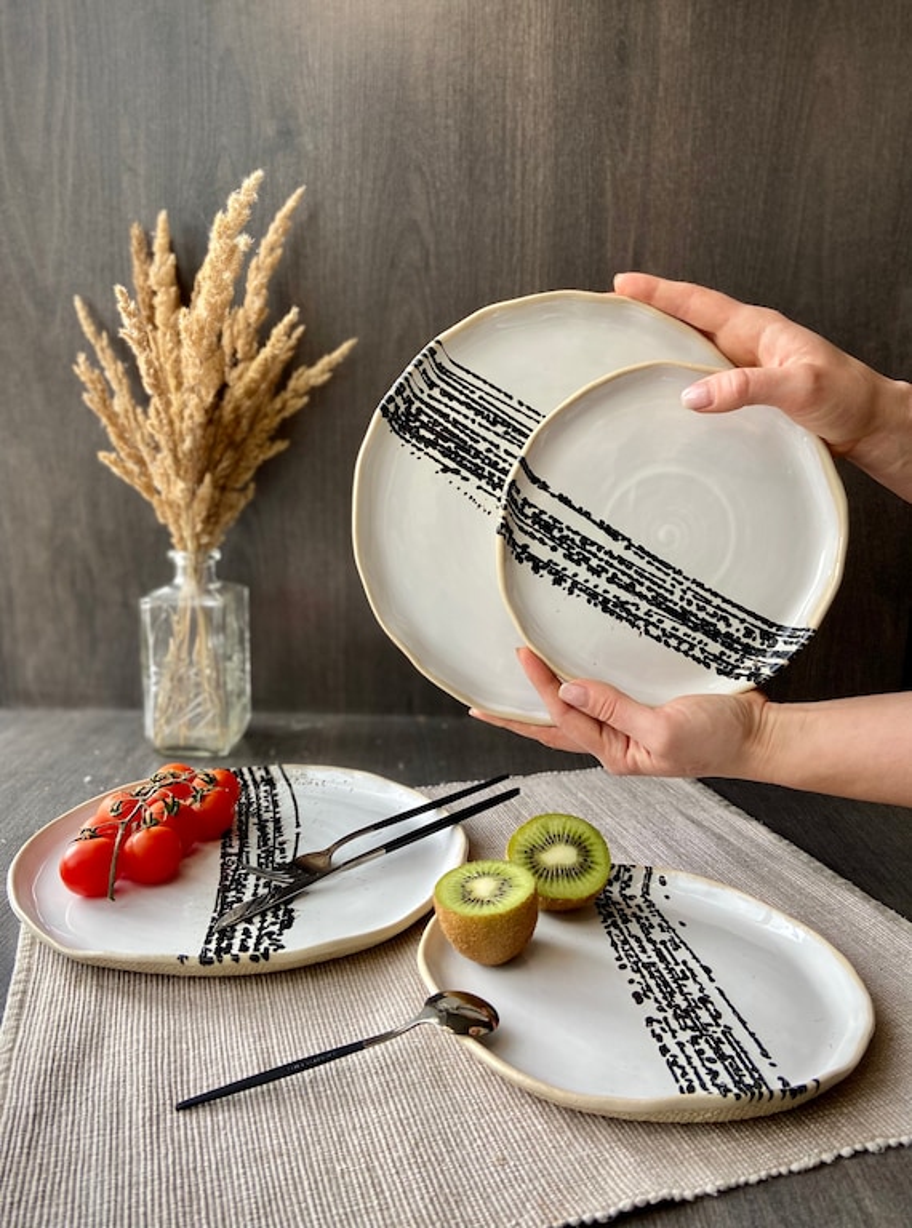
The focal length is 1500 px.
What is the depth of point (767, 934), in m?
0.846
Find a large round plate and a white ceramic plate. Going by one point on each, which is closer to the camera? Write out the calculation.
Large round plate: at (668, 1003), depth ≈ 78.8 cm
White ceramic plate: at (223, 881), depth ≈ 89.6 cm
Compare the depths: 78.8 < 89.6
Closer to the camera: large round plate
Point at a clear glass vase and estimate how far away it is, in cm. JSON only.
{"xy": [196, 659], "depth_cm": 116.4}
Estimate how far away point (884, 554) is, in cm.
121.8
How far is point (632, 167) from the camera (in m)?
1.146
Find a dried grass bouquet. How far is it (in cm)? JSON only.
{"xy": [200, 450], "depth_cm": 112.3}
